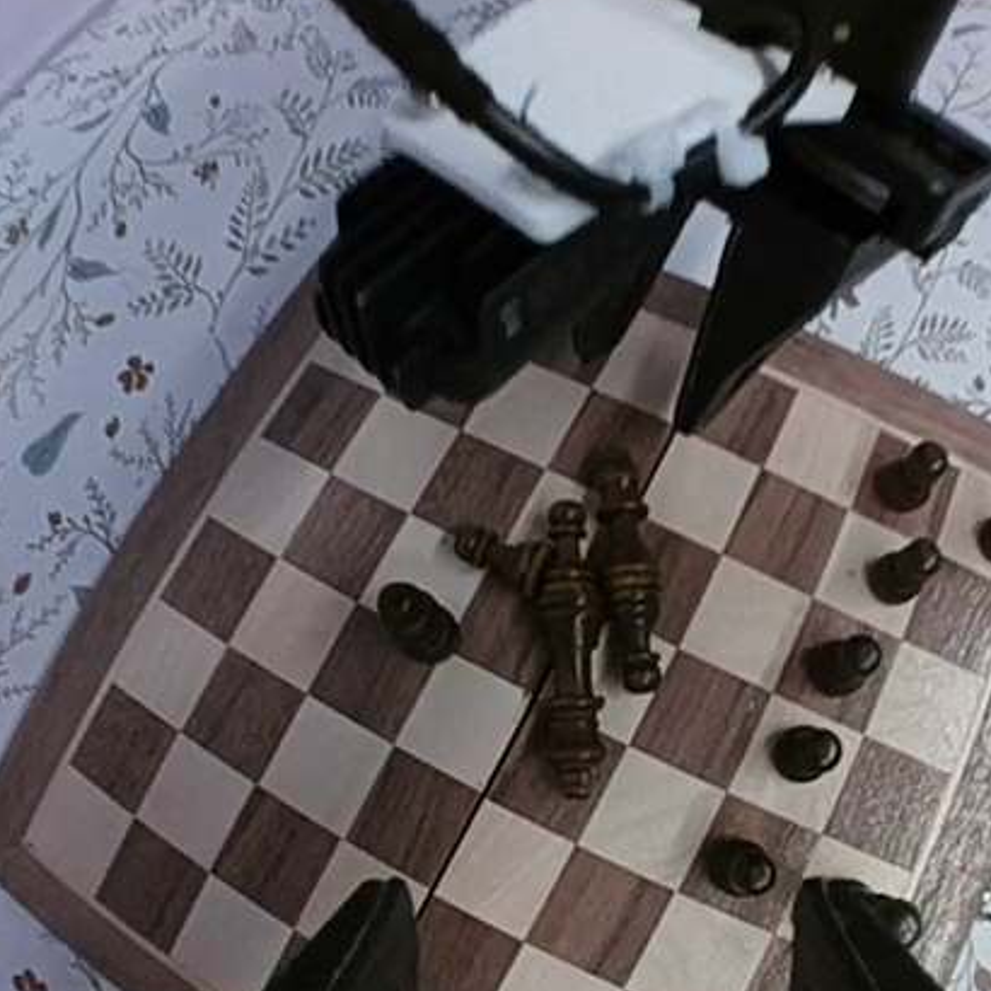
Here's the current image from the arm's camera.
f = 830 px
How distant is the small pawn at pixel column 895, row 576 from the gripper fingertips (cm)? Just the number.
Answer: 15.7
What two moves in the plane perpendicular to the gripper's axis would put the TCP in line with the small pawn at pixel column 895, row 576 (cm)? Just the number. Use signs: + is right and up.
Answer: [8.2, -2.8]
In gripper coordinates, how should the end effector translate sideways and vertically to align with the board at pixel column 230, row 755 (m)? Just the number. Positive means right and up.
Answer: [-0.108, -0.070]
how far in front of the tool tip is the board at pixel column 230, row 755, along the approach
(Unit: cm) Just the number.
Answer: 9.9
